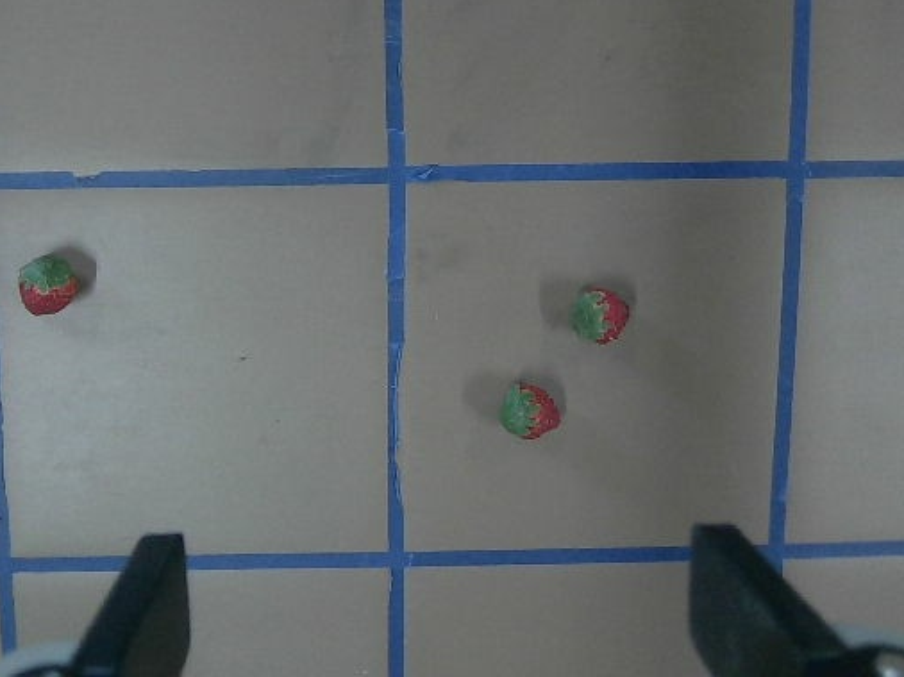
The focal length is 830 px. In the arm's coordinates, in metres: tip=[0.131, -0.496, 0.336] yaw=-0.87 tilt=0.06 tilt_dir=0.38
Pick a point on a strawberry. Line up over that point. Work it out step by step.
Strawberry: at (49, 284)
Spot straight below the gripper: (387, 318)
Error right in the picture ≈ -0.190 m
Error up in the picture ≈ 0.028 m
Picture right, in the arm's axes = (cos(yaw), sin(yaw)) = (cos(-0.87), sin(-0.87)) = (0.645, -0.764)
Picture up, in the arm's axes = (-sin(yaw), cos(yaw)) = (0.764, 0.645)
Move = error right × picture right + error up × picture up = -0.190 × (0.645, -0.764) + 0.028 × (0.764, 0.645) = (-0.101, 0.163) m
New position = tip + move = (0.131, -0.496) + (-0.101, 0.163) = (0.030, -0.333) m
Distance to move = √((-0.101)² + 0.163²) = 0.192 m
Lined up already (within 0.02 m)? 0.192 ≥ 0.02, so no
